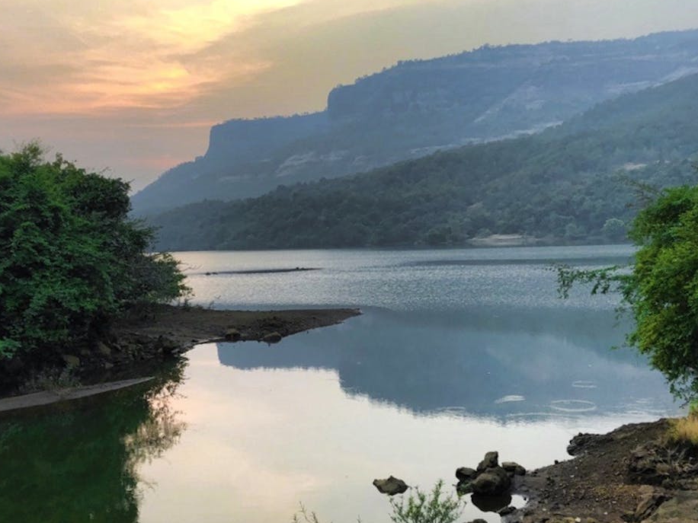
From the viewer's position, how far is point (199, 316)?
136 ft

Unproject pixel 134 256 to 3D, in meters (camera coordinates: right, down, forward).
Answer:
(-9.98, -0.25, 33.64)

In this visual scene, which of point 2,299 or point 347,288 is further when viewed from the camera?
point 347,288

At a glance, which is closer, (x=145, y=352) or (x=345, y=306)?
(x=145, y=352)

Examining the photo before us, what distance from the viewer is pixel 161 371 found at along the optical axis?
88.4ft

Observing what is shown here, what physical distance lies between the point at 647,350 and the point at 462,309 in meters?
29.6

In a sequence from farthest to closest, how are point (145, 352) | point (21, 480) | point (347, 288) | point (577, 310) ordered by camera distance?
point (347, 288), point (577, 310), point (145, 352), point (21, 480)

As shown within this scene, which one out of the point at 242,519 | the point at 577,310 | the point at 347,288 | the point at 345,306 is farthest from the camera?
the point at 347,288

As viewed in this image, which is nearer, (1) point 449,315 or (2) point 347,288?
(1) point 449,315

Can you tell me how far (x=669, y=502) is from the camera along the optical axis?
9.79 meters

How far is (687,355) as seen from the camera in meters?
12.7

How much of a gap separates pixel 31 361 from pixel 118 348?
554 centimetres

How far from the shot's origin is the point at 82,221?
86.5 ft

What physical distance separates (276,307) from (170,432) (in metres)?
30.1

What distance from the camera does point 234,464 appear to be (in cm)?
1557

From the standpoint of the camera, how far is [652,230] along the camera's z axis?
52.6 ft

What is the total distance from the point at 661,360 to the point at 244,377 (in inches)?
636

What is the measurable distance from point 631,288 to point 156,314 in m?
29.0

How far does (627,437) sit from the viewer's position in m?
14.3

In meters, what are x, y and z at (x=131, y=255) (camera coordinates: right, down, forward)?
(-9.99, -0.28, 33.20)

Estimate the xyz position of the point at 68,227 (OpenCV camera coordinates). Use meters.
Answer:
(-9.78, -1.20, 25.20)

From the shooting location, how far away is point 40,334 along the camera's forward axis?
22.7 m

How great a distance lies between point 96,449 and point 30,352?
8.48 m
